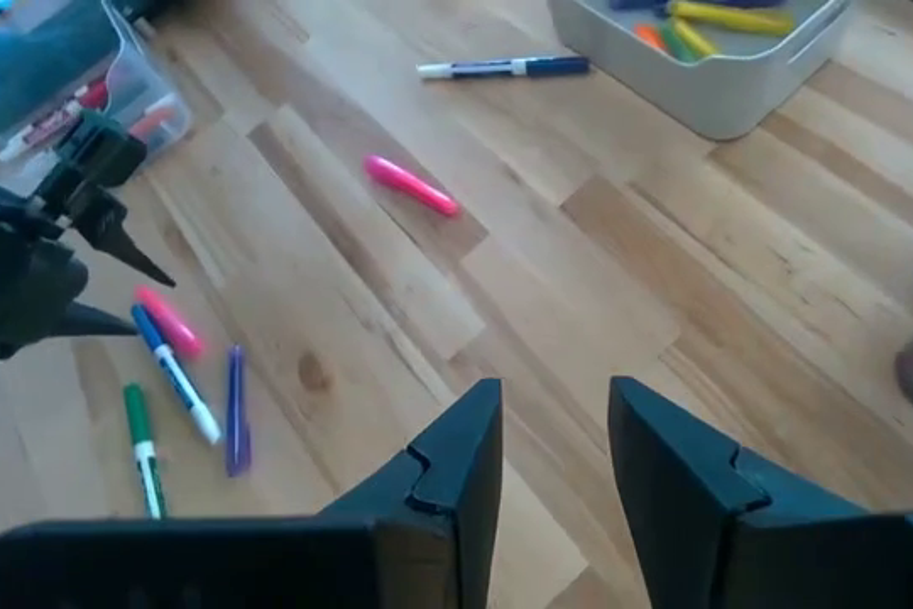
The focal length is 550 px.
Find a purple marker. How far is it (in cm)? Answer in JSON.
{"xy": [237, 447], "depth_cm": 35.3}
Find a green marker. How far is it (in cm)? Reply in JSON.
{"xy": [132, 391], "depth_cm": 38.5}
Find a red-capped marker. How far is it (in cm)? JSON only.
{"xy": [391, 176], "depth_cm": 40.2}
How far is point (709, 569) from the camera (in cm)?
6.4
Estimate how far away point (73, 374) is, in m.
0.408
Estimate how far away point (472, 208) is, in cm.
38.5
